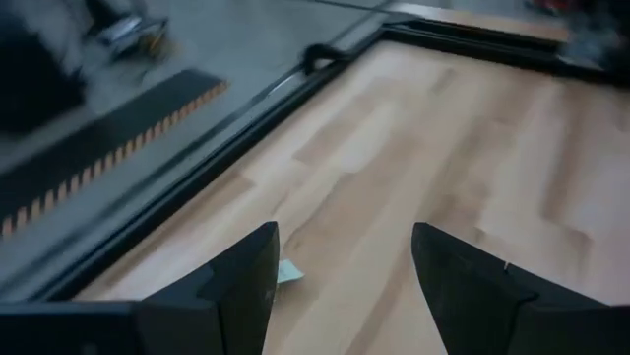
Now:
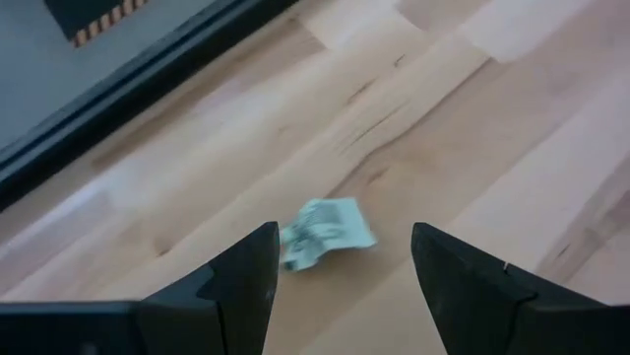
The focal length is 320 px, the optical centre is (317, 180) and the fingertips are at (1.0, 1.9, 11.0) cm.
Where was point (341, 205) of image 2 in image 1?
[281, 263]
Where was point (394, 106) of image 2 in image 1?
[296, 210]
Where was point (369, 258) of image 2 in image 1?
[297, 291]
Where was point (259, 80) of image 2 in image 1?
[218, 208]
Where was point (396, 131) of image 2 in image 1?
[303, 220]
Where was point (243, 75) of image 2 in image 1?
[207, 207]
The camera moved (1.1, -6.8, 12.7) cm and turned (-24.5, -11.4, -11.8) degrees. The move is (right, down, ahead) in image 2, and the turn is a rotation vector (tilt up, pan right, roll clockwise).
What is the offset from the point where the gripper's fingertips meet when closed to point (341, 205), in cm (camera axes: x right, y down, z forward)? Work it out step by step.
Match in image 1: (281, 263)
Lens distortion: small
Without the rotation = (281, 263) rotated by (24.5, 11.4, 11.8) degrees = (344, 122)
Parallax in y = 122 - 205 = -83 px
Pixels from centre = 122 - 180 = -58 px
Depth = (focal length * move down - pixels from centre * move ahead) / parallax = (320 * (-6.8) - (-58) * 12.7) / (-83) = (-2176 - (-736.6)) / (-83) = -1439.4 / (-83) = 17.3 cm
Right of the camera = (x - centre x) * depth / focal length = (341 - 317) * 17.3 / 320 = 1.3 cm
Down from the camera = (y - centre y) * depth / focal length = (205 - 180) * 17.3 / 320 = 1.4 cm
Offset = (right, down, depth) - fingertips = (1.3, 1.4, 17.3) - (1.0, 1.9, 11.0) = (0.3, -0.5, 6.3) cm
Between the fingers? no
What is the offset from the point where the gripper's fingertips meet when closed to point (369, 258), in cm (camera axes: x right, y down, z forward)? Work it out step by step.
Match in image 1: (297, 291)
Lens distortion: small
Without the rotation = (297, 291) rotated by (24.5, 11.4, 11.8) degrees = (353, 151)
Parallax in y = 151 - 258 = -107 px
Pixels from centre = 151 - 180 = -29 px
Depth = (focal length * move down - pixels from centre * move ahead) / parallax = (320 * (-6.8) - (-29) * 12.7) / (-107) = (-2176 - (-368.3)) / (-107) = -1807.7 / (-107) = 16.9 cm
Right of the camera = (x - centre x) * depth / focal length = (369 - 317) * 16.9 / 320 = 2.7 cm
Down from the camera = (y - centre y) * depth / focal length = (258 - 180) * 16.9 / 320 = 4.1 cm
Offset = (right, down, depth) - fingertips = (2.7, 4.1, 16.9) - (1.0, 1.9, 11.0) = (1.7, 2.2, 5.9) cm
Between the fingers? no
